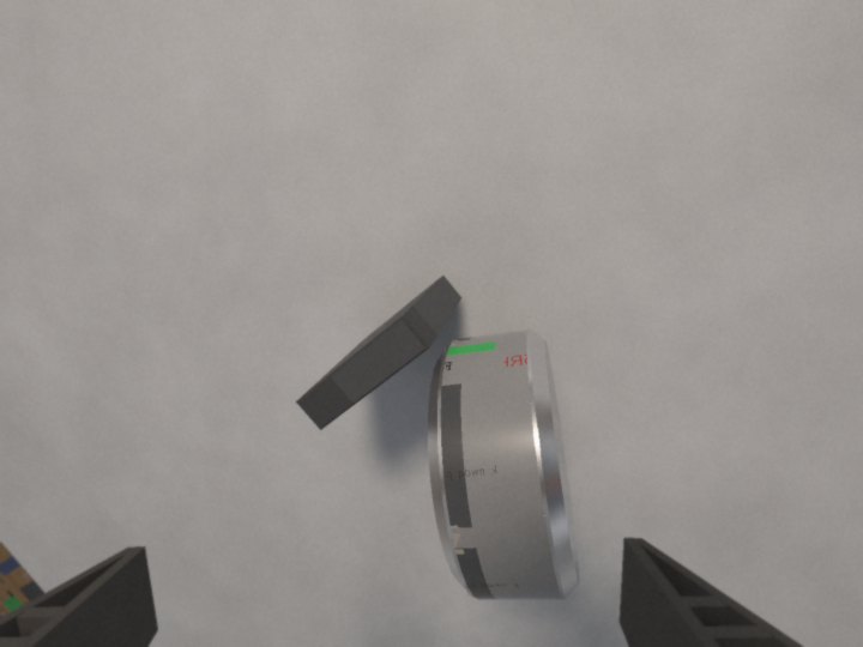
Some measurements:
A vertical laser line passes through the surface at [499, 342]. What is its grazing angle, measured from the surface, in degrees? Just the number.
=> 2
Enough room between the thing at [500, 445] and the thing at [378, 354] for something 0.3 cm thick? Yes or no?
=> yes
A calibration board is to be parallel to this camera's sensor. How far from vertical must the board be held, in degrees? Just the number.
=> 70
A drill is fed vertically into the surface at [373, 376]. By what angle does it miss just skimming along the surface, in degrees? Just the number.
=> 90
